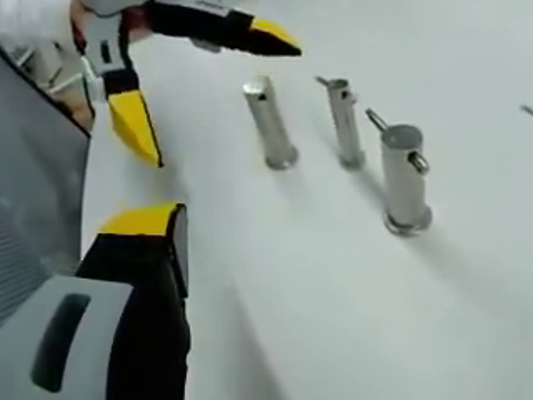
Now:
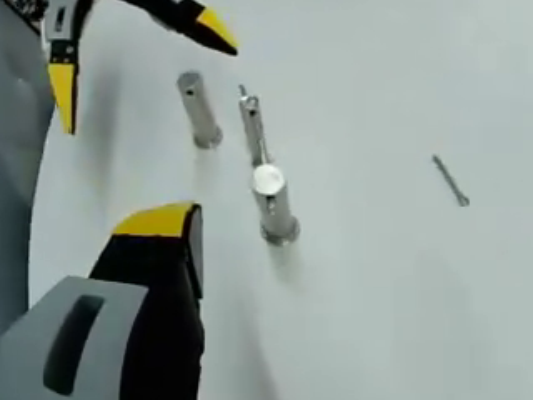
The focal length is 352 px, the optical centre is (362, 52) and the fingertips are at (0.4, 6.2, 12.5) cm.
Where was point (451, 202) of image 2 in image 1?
out of view
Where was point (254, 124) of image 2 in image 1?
[344, 110]
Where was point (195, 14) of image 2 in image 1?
[246, 24]
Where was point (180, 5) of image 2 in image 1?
[228, 19]
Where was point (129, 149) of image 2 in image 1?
[199, 189]
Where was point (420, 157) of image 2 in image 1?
[508, 109]
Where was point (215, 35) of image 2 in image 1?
[274, 39]
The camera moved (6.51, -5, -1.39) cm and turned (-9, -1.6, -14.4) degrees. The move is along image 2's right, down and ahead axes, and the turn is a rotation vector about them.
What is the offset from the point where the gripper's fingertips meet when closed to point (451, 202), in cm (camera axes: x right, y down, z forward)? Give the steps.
Match in image 1: out of view, so can't triangulate
Depth ≈ 23.7 cm
Right of the camera ≈ 6.6 cm
Down from the camera ≈ 11.0 cm
From the fingertips = (right, down, depth) − fingertips = (6.6, 11.0, 23.7) − (0.4, 6.2, 12.5) = (6.2, 4.8, 11.2) cm
Would the fingertips close on that exact spot? no
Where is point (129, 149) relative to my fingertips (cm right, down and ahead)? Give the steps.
Match in image 1: (199, 189)
Lens distortion: too large to triangulate
Depth ≈ 24.3 cm
Right of the camera ≈ -19.8 cm
Down from the camera ≈ 8.2 cm
From the fingertips = (right, down, depth) − fingertips = (-19.8, 8.2, 24.3) − (0.4, 6.2, 12.5) = (-20.2, 2.0, 11.8) cm
Would the fingertips close on that exact spot? no
